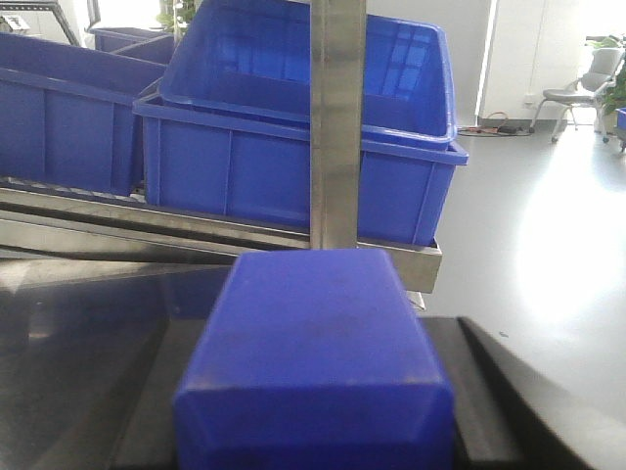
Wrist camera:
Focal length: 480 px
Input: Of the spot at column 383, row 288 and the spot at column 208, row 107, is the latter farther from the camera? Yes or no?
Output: Yes
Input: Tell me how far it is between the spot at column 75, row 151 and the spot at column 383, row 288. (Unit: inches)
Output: 32in
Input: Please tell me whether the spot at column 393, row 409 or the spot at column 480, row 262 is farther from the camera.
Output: The spot at column 480, row 262
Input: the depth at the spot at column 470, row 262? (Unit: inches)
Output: 89in
